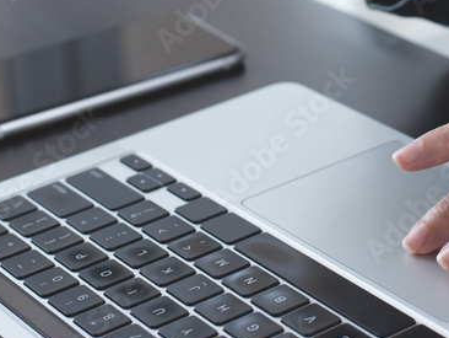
How much extra depth does the smartphone located at <76, 75> have over the keyboard key located at <325, 285> (cm)? Just the number.
18.9
How much extra depth does the spot at pixel <3, 20> have over the spot at pixel <414, 241> (cm)? Just the number.
26.3
How much extra depth does the spot at pixel <21, 10> have over the spot at pixel <303, 134> (cm)? Just the number.
17.1
what depth is the laptop trackpad at
Use cm. Just the number.
78.4
The smartphone located at <76, 75> is how far from the keyboard key located at <325, 285> (cm)? Just the number.
23.7
